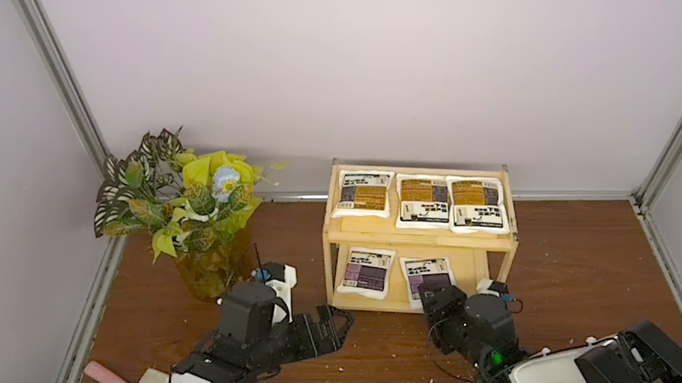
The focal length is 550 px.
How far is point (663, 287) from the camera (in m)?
1.09
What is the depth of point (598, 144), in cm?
115.7
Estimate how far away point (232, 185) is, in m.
0.92
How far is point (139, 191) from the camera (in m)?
0.97
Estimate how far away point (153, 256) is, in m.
0.91
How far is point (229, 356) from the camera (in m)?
0.68
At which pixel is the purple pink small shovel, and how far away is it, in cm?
(110, 378), 94.6 cm
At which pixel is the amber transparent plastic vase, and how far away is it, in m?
(210, 262), 1.079 m
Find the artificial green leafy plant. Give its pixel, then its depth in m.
(159, 189), 1.019 m
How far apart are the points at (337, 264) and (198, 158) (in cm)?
33.2
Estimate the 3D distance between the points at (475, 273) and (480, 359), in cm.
33.4
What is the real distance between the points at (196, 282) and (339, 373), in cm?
32.7
